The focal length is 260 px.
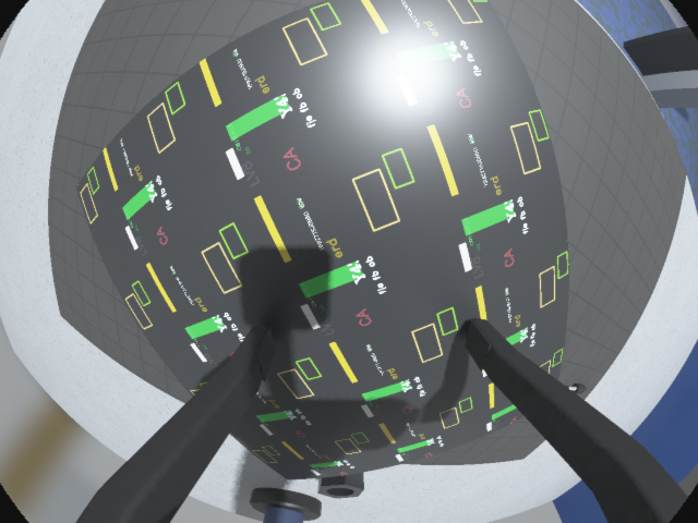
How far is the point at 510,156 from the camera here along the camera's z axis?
0.252ft

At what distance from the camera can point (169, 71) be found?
0.268 feet

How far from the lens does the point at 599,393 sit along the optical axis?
0.552ft

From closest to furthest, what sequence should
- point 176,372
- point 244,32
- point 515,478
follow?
point 244,32, point 176,372, point 515,478

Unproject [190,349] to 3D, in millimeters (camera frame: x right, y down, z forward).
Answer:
(-78, 43, 105)

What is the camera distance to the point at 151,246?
8.8cm

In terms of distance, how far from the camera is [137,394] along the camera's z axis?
158 millimetres

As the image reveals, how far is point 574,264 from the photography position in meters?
0.115

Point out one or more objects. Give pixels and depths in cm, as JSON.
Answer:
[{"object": "nut", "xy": [341, 482], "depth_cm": 16.1}, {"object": "box", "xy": [344, 227], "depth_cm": 8.6}, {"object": "plug", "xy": [578, 388], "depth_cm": 14.6}]

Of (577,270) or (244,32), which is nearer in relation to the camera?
(244,32)

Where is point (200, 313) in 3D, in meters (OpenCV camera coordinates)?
(-0.065, 0.023, 0.098)

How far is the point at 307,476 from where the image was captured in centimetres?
14.7

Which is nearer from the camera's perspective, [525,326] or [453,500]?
[525,326]

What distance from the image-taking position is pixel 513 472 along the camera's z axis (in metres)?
0.214

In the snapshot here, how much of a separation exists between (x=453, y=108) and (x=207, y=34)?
0.394ft

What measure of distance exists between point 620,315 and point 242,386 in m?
0.276

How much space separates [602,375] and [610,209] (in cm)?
18.8

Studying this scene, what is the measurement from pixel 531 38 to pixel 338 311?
17.2cm
